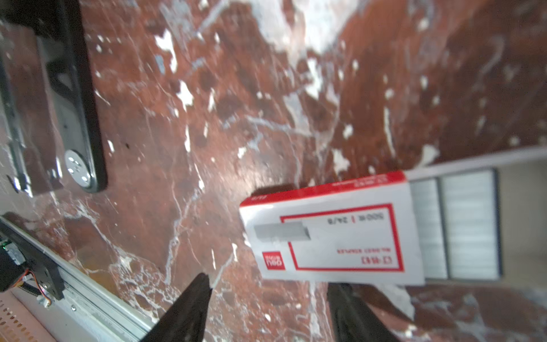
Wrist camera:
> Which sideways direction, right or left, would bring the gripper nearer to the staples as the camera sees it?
right
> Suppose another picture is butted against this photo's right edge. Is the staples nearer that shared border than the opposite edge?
yes
